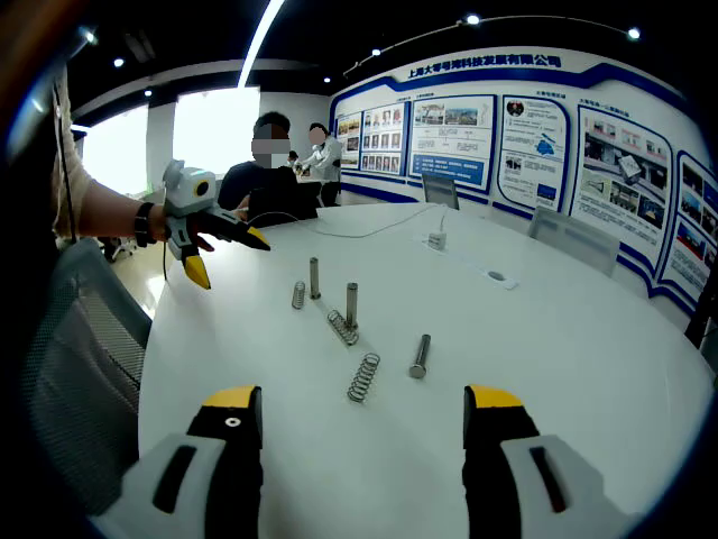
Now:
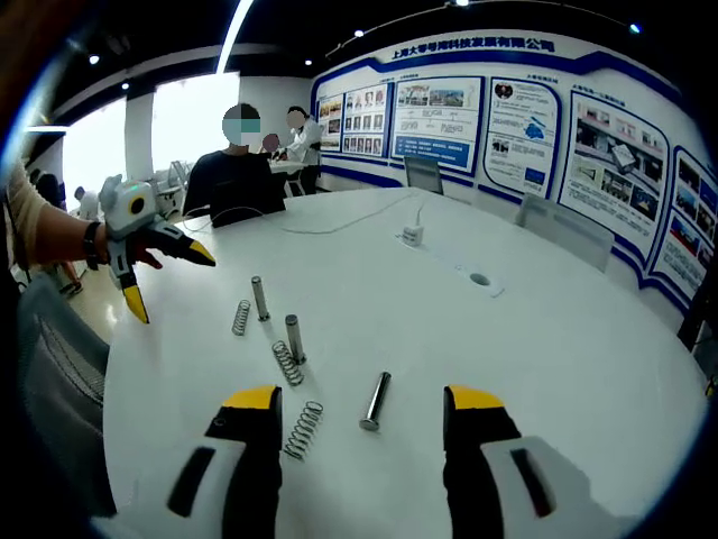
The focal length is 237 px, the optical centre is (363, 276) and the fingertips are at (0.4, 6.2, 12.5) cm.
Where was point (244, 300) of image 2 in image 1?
[299, 281]
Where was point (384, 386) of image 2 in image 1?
[426, 345]
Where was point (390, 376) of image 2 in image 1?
[430, 339]
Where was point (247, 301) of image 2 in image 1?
[302, 282]
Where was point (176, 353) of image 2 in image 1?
[233, 323]
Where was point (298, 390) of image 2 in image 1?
[353, 348]
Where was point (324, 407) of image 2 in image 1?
[380, 357]
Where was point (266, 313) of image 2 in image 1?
[318, 293]
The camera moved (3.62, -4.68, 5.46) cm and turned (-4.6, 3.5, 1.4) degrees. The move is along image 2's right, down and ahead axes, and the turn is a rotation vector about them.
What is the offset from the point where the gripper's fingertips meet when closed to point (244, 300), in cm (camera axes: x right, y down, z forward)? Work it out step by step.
Same point in image 1: (299, 281)
Lens distortion: too large to triangulate
Estimated depth ~ 29.0 cm
Right of the camera ~ -16.2 cm
Down from the camera ~ 3.2 cm
Offset = (right, down, depth) - fingertips = (-16.2, 3.2, 29.0) - (0.4, 6.2, 12.5) = (-16.6, -3.0, 16.5) cm
Between the fingers? no
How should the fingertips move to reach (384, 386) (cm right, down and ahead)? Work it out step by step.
Same point in image 1: (426, 345)
Lens distortion: too large to triangulate
Estimated depth ~ 19.8 cm
Right of the camera ~ 1.9 cm
Down from the camera ~ 10.0 cm
Offset = (right, down, depth) - fingertips = (1.9, 10.0, 19.8) - (0.4, 6.2, 12.5) = (1.5, 3.8, 7.3) cm
Between the fingers? no
